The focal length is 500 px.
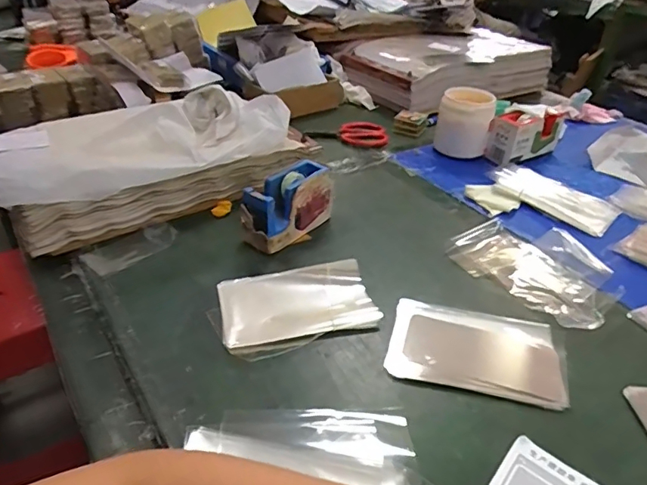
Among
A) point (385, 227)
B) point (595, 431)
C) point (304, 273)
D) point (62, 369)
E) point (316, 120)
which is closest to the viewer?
point (595, 431)

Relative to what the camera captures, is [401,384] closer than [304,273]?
Yes

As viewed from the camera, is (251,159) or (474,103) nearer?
(251,159)

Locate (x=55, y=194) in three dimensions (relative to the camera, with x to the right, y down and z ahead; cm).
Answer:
(-33.2, -5.9, 61.6)

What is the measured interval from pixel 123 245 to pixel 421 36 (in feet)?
3.14

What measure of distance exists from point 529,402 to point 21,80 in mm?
1006

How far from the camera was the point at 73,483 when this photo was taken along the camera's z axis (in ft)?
0.97

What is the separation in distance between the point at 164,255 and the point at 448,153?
21.54 inches

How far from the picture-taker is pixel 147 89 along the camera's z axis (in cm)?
95.5

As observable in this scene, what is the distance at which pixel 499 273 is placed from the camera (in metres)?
0.63

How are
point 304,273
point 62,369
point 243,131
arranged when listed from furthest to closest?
point 243,131 → point 304,273 → point 62,369

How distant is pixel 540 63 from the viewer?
119.9cm

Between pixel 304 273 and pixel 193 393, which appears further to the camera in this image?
pixel 304 273

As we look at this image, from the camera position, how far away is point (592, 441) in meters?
0.44

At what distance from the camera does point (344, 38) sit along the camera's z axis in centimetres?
120.2

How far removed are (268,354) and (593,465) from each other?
1.019 ft

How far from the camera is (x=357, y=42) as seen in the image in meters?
1.23

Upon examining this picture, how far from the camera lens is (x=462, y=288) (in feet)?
2.02

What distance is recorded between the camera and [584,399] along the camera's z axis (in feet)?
1.56

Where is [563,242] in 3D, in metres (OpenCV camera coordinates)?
(0.336, -0.001, 0.696)

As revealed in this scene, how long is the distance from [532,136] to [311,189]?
44.3 cm

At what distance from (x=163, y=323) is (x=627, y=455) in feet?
1.53

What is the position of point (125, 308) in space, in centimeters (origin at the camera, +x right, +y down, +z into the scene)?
(-22.8, 7.6, 57.2)
